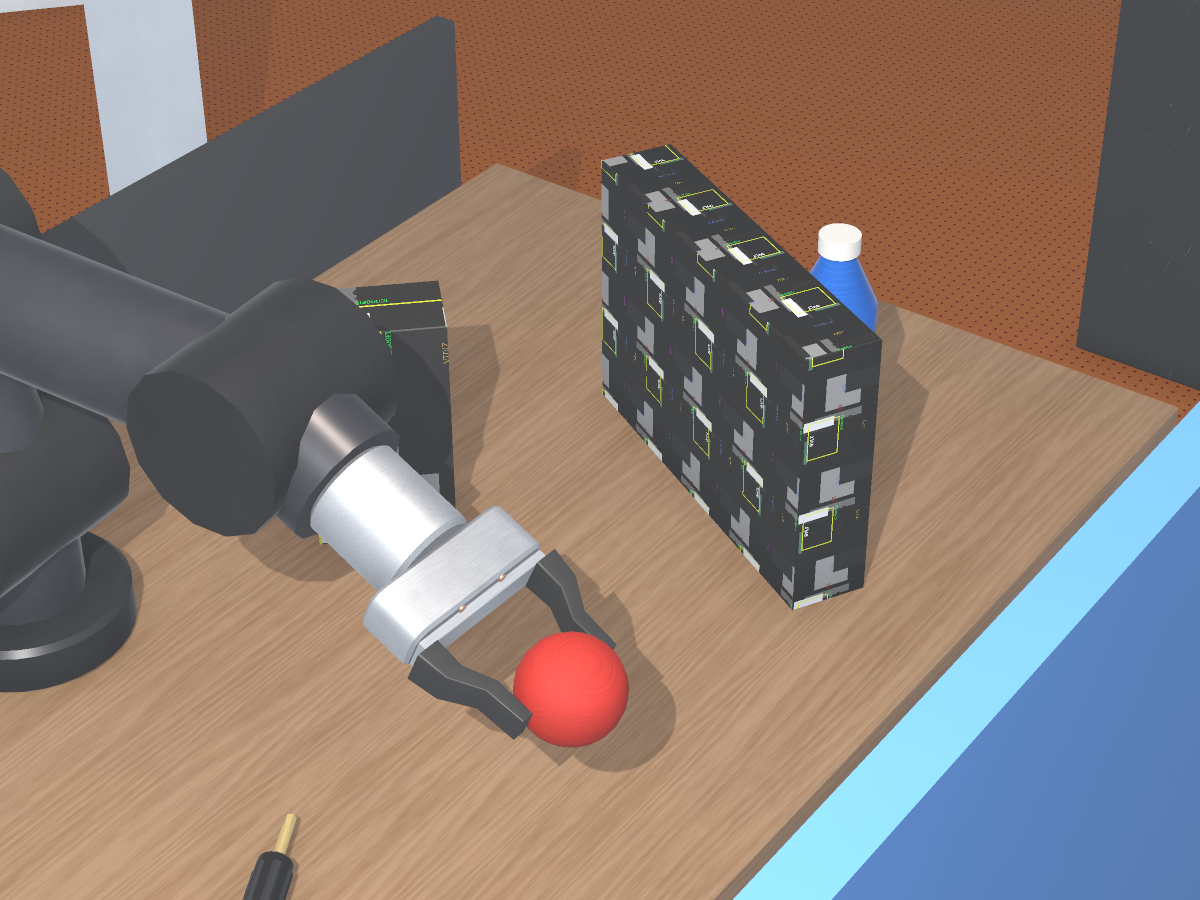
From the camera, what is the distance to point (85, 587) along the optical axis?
159.3 centimetres

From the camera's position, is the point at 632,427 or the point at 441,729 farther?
the point at 632,427

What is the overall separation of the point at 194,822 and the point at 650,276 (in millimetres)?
506

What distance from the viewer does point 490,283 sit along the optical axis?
1.972 meters

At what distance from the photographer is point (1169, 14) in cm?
292.8

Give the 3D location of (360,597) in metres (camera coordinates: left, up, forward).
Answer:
(0.163, -0.100, 1.639)

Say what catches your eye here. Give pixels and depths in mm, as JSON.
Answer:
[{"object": "box", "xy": [739, 373], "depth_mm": 1603}]

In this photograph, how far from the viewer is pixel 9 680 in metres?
1.549

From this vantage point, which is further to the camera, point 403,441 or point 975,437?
point 975,437

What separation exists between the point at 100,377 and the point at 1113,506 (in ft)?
2.624

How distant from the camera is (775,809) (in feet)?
4.821

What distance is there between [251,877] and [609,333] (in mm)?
561

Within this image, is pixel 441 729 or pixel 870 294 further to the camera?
pixel 870 294

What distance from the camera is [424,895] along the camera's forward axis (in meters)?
1.412

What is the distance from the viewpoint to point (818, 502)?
62.22 inches

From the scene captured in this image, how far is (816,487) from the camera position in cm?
157.2

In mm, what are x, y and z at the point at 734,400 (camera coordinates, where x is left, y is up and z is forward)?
(-91, 33, 1621)

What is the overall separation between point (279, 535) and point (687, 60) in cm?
240.6
